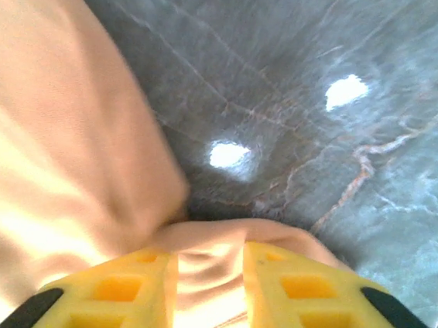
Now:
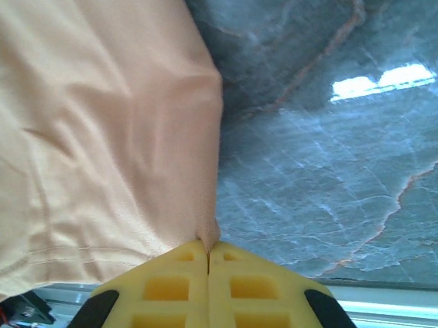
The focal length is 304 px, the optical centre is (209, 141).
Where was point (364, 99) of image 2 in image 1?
[387, 233]
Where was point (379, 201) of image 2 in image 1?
[426, 311]
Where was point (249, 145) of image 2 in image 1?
hidden
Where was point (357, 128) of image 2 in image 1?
[386, 257]
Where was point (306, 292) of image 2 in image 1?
on the gripper
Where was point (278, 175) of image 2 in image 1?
hidden
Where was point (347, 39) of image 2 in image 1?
[360, 190]
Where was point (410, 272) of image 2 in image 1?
out of view
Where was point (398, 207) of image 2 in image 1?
out of view
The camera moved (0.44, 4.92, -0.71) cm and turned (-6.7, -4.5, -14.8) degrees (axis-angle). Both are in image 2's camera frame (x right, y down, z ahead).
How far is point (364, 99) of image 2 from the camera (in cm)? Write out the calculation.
In image 1: (387, 233)
Lens distortion: small
Without the rotation = (387, 233) rotated by (6.7, 4.5, 14.8) degrees = (387, 244)
Shift in y = 244 - 99 = 145 px
Pixels from centre = 244 - 141 = 103 px
Depth = (focal length * move down - pixels from centre * move ahead) / shift = (304 * 4.92 - 103 * (-0.71)) / 145 = (1495.68 - (-73.13)) / 145 = 1568.81 / 145 = 10.8 cm
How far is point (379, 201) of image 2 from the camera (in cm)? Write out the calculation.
In image 1: (426, 311)
Lens distortion: small
Without the rotation = (426, 311) rotated by (6.7, 4.5, 14.8) degrees = (401, 326)
Shift in y = 326 - 201 = 125 px
Pixels from centre = 326 - 141 = 185 px
Depth = (focal length * move down - pixels from centre * move ahead) / shift = (304 * 4.92 - 185 * (-0.71)) / 125 = (1495.68 - (-131.35)) / 125 = 1627.03 / 125 = 13.0 cm
